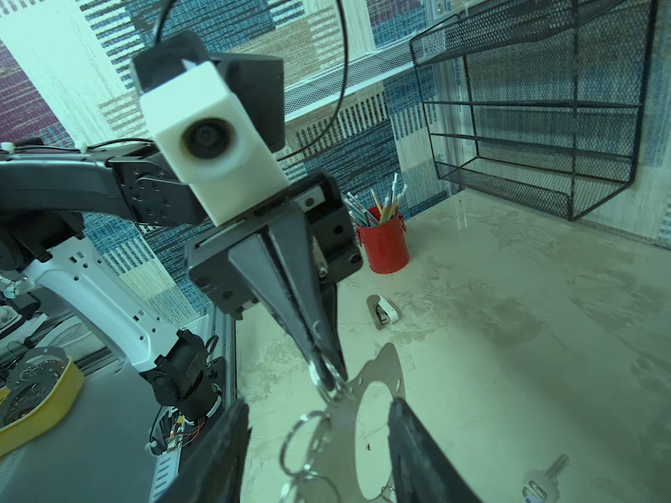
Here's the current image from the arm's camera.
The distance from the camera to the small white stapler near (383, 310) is 522 mm.
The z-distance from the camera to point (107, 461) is 477 mm.
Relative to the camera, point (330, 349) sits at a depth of 124 mm.
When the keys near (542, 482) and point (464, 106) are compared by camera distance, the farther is point (464, 106).
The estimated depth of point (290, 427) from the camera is 427 mm.
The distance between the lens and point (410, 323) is 505 mm.
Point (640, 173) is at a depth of 476 mm.
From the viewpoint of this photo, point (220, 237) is 163 mm away.
